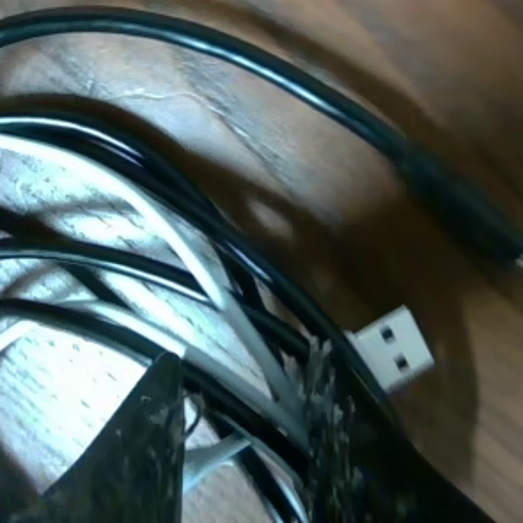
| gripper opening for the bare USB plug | 1 centimeter |
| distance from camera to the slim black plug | 10 centimeters |
